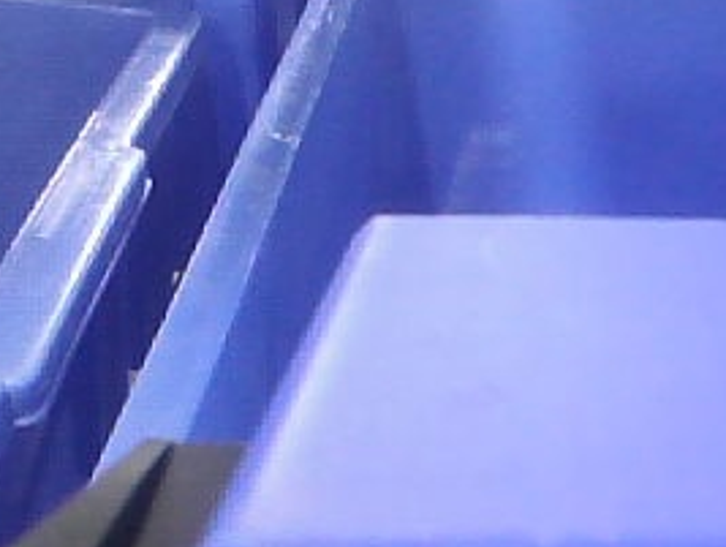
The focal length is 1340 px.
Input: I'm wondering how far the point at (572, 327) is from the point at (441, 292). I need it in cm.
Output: About 1.2 cm, straight-line.
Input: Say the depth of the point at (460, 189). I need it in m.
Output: Close to 0.686 m.
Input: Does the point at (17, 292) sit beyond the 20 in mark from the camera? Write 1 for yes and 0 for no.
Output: 0
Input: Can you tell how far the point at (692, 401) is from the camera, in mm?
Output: Somewhere near 88 mm.
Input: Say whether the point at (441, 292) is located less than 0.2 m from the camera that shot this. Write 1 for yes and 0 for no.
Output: 1
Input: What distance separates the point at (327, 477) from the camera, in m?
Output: About 0.083 m from the camera.
